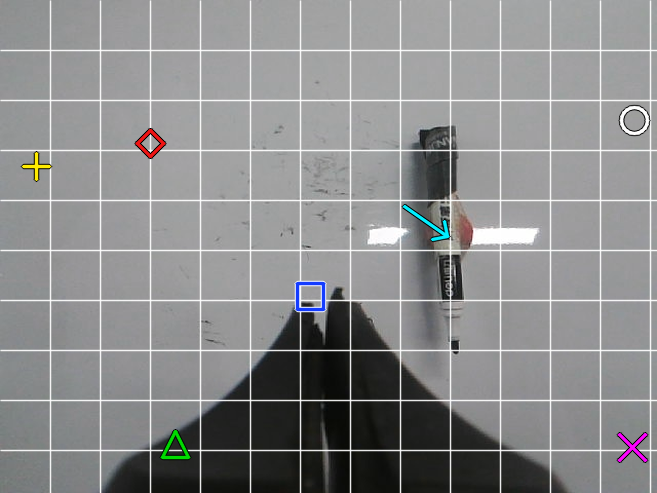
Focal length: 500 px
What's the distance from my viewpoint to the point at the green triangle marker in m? About 0.062 m
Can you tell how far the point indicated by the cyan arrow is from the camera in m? About 0.302 m
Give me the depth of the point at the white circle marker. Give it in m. About 0.335 m
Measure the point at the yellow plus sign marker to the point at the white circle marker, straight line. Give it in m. About 0.398 m
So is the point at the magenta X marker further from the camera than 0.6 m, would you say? No
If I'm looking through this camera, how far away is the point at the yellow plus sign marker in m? About 0.339 m
